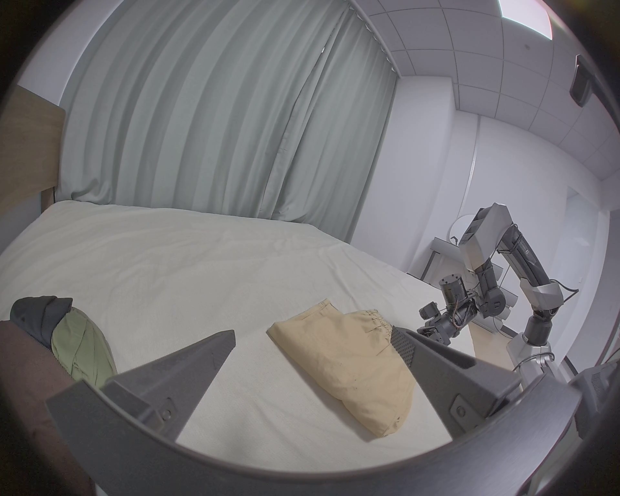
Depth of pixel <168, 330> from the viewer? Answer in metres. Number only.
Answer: 0.20
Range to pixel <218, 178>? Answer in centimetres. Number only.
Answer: 95
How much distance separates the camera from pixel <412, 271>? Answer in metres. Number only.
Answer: 2.22
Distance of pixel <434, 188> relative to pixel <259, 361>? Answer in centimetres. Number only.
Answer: 247
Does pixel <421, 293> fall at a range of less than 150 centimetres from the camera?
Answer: yes
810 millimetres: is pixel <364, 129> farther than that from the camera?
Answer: yes
